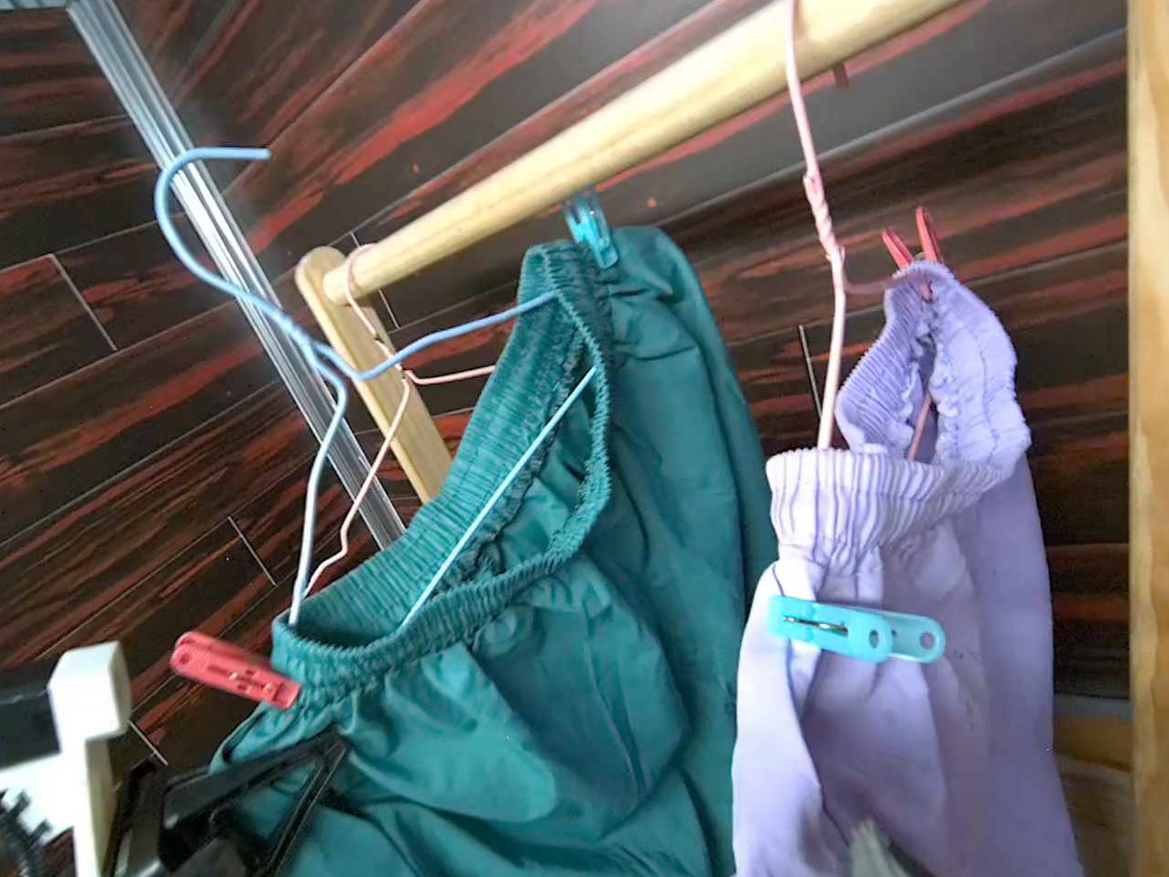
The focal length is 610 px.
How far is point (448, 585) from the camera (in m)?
0.318
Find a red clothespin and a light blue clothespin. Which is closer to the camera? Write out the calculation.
Red clothespin: at (211, 662), depth ≈ 27.9 cm
Light blue clothespin: at (870, 634), depth ≈ 17.9 cm
Depths: 17.9 < 27.9
Closer to the camera: light blue clothespin
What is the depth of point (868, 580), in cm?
22.4
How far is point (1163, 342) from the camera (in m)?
0.198
